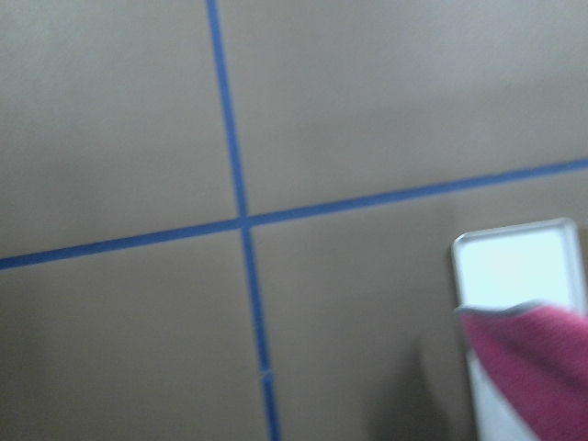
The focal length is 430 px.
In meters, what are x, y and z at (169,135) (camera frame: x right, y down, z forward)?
(-0.116, -0.081, 0.396)

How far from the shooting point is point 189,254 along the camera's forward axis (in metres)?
0.39

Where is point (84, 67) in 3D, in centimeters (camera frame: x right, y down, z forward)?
(-19.7, -14.6, 40.1)

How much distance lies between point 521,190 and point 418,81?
0.14 m

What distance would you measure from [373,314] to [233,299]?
4.96 inches

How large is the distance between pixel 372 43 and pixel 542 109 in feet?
0.56

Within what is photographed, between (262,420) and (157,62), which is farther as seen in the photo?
(157,62)

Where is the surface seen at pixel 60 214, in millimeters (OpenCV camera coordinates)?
(-214, -8, 390)

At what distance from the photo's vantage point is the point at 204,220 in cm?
39.0

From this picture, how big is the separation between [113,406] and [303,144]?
0.29 meters

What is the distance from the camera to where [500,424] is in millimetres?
375

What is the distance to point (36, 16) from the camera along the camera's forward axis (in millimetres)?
405

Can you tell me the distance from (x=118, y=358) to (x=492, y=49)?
447 mm

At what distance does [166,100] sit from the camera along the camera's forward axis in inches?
15.68

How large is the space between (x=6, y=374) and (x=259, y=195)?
0.907ft

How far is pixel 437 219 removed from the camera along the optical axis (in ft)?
1.28

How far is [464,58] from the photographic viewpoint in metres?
0.40

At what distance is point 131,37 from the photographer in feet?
1.32

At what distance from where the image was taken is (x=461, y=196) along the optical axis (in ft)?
1.28
